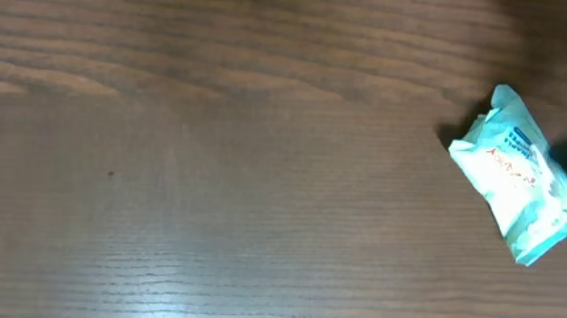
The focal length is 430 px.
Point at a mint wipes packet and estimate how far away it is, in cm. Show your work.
Location: (522, 183)
Edge pixels: (479, 116), (557, 242)
Size in pixels = sqrt((557 - 479)^2 + (242 - 116)^2) = 148 px
Real size ≈ 11.5 cm
Depth = focal length * real size / size in pixels = 430 * 11.5 / 148 = 33.4 cm
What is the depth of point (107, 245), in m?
0.30
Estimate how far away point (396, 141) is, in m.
0.33
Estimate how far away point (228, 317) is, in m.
0.32
